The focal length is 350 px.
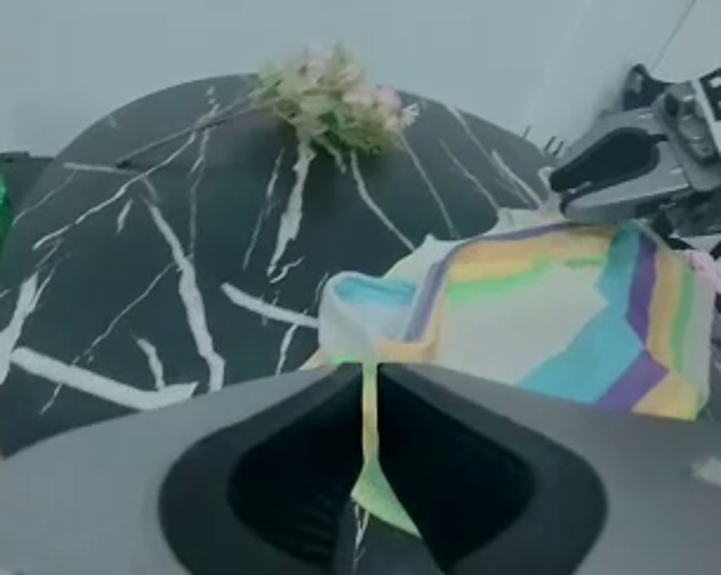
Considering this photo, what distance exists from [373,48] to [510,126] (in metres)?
0.740

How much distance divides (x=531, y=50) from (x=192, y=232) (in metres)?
1.315

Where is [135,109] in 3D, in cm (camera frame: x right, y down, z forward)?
(-25.9, -18.8, 32.7)

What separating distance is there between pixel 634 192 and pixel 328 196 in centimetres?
26.1

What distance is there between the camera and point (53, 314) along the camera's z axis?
17.3cm

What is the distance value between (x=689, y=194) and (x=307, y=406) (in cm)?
30.5

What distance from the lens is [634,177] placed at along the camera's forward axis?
23.0cm

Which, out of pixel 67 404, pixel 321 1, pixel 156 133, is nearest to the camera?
pixel 67 404

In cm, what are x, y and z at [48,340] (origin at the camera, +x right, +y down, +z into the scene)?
(-16.9, 3.9, 16.4)

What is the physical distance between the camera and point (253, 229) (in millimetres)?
266

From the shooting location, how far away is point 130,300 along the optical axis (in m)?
0.198

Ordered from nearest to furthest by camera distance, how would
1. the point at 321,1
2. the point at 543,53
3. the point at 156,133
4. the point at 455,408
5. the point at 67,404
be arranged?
the point at 455,408, the point at 67,404, the point at 156,133, the point at 321,1, the point at 543,53

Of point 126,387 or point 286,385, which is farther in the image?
point 126,387

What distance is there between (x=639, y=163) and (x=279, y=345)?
324 millimetres

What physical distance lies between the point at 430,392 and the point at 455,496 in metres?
0.027

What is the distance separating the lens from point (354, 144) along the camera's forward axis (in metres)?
0.394

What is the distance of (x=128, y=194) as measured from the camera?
0.814 feet

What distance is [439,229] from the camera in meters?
0.335

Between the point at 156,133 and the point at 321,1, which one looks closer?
the point at 156,133

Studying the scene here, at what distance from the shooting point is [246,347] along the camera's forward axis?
0.205 metres

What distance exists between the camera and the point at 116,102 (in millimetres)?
639

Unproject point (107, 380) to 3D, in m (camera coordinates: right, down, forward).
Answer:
(-0.128, 0.054, 0.166)

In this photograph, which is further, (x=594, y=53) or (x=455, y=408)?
(x=594, y=53)
